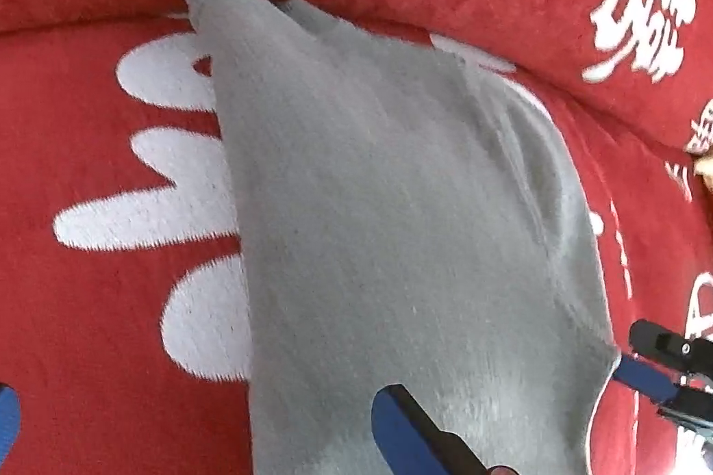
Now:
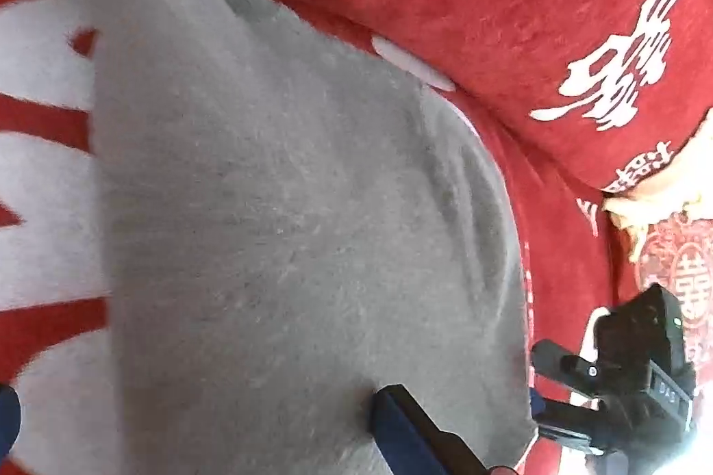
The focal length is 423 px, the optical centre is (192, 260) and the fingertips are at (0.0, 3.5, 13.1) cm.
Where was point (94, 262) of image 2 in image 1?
[227, 209]
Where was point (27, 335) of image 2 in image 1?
[181, 261]
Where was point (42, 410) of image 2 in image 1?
[191, 317]
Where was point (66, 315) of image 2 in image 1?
[210, 245]
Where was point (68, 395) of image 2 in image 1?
[211, 306]
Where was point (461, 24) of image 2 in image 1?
[484, 4]
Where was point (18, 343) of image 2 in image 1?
[174, 267]
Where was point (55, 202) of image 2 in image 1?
[196, 171]
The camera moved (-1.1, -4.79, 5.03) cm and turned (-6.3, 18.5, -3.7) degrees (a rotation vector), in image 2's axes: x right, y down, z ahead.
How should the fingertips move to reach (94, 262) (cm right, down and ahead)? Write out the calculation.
Same point in image 1: (227, 209)
Lens distortion: small
With the camera's turn undone = (227, 209) rotated by (6.3, -18.5, 3.7) degrees = (93, 157)
Shift in y = 157 - 262 = -105 px
Pixels from centre = 157 - 260 = -103 px
Depth = (focal length * move down - pixels from centre * move ahead) / shift = (423 * (-4.79) - (-103) * 5.03) / (-105) = (-2026.17 - (-518.09)) / (-105) = -1508.08 / (-105) = 14.4 cm
Right of the camera = (x - centre x) * depth / focal length = (94 - 192) * 14.4 / 423 = -3.3 cm
Down from the camera = (y - centre y) * depth / focal length = (262 - 260) * 14.4 / 423 = 0.1 cm
Offset = (right, down, depth) - fingertips = (-3.3, 0.1, 14.4) - (0.0, 3.5, 13.1) = (-3.3, -3.4, 1.3) cm
Would closing now pinch that exact spot? no
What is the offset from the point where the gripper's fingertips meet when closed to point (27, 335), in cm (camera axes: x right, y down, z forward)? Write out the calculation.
Same point in image 1: (181, 261)
Lens distortion: small
With the camera's turn undone = (181, 261) rotated by (6.3, -18.5, 3.7) degrees = (39, 207)
Shift in y = 207 - 335 = -128 px
Pixels from centre = 207 - 260 = -53 px
Depth = (focal length * move down - pixels from centre * move ahead) / shift = (423 * (-4.79) - (-53) * 5.03) / (-128) = (-2026.17 - (-266.59)) / (-128) = -1759.58 / (-128) = 13.7 cm
Right of the camera ~ -5.8 cm
Down from the camera ~ 2.6 cm
Offset = (right, down, depth) - fingertips = (-5.8, 2.6, 13.7) - (0.0, 3.5, 13.1) = (-5.8, -0.9, 0.6) cm
Would closing now pinch that exact spot? no
